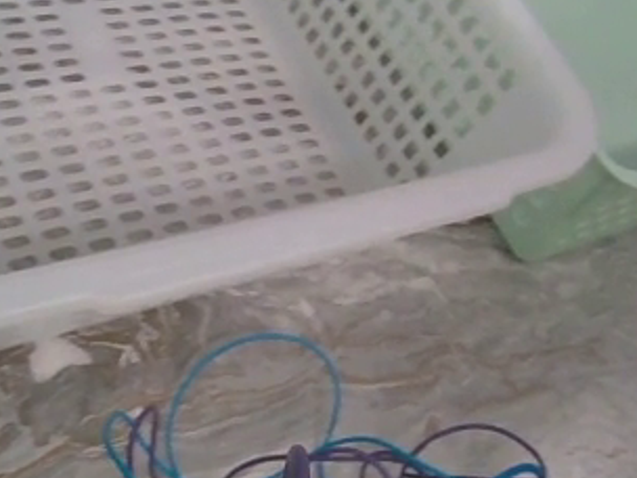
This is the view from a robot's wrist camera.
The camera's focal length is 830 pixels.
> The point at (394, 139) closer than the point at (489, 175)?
no
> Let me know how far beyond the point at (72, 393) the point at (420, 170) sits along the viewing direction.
2.8 inches
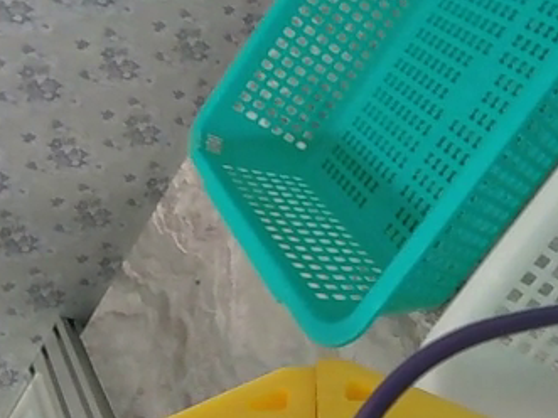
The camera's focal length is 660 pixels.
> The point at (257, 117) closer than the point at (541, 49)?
no
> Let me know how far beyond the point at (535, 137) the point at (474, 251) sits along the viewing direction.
2.2 inches
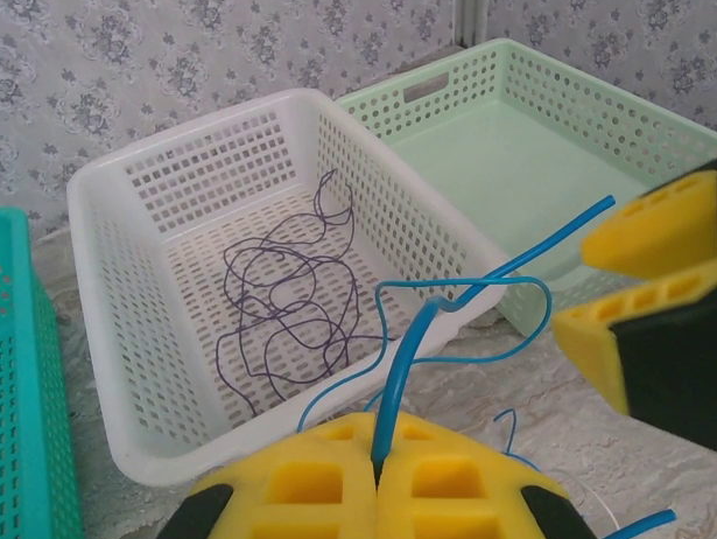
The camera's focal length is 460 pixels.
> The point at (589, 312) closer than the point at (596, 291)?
yes
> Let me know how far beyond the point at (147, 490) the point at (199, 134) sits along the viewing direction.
5.3 inches
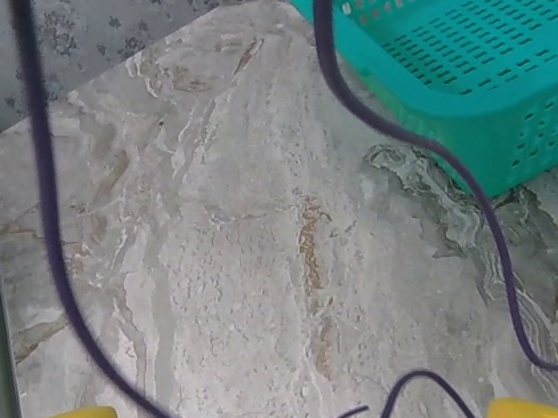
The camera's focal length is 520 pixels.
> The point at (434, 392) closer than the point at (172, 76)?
yes
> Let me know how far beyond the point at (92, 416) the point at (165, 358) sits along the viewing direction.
8.4 inches
